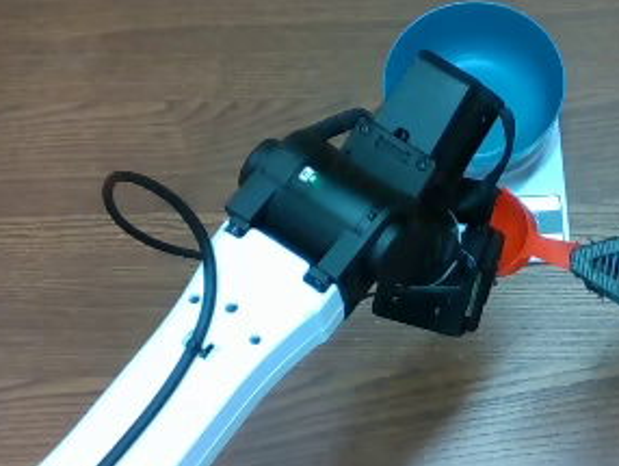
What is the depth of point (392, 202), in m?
0.463
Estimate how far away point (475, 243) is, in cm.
62.4
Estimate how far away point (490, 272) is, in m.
0.640
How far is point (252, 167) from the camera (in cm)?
48.3
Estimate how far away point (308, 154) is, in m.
0.472
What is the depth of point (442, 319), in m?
0.623
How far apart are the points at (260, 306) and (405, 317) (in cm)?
20.3
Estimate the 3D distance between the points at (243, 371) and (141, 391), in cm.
4.3
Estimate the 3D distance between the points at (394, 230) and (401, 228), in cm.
0.3
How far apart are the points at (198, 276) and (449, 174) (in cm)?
15.7
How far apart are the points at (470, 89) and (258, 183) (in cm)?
12.7
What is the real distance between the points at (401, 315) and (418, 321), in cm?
1.3
